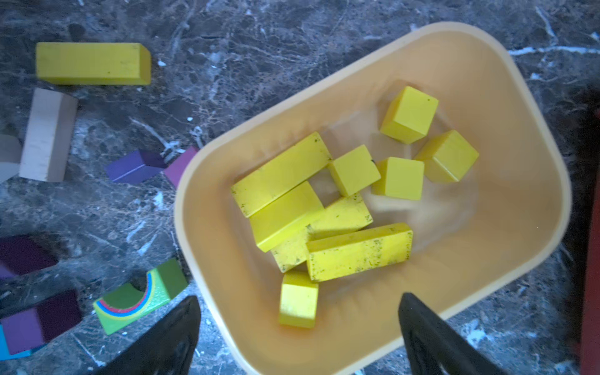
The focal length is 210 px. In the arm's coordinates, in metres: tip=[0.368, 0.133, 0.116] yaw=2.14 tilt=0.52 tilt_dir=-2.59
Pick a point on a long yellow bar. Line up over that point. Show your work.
Long yellow bar: at (294, 166)
Going straight down, the gripper lands at: (298, 253)
Gap right in the image ≈ -0.003 m
Gap up in the image ≈ 0.071 m
Image right, in the arm's axes = (cos(yaw), sin(yaw)) = (cos(2.14), sin(2.14)) = (-0.539, 0.842)
Image up, in the arm's axes = (-sin(yaw), cos(yaw)) = (-0.842, -0.539)
Move = gap right * image right + gap up * image up = -0.003 * (-0.539, 0.842) + 0.071 * (-0.842, -0.539) = (-0.058, -0.041) m
New position = tip + move = (0.368, 0.133) + (-0.058, -0.041) = (0.310, 0.092) m
Distance to move = sqrt((-0.058)^2 + (-0.041)^2) = 0.071 m
Lined up before the move (within 0.02 m)? 0.071 >= 0.02, so no
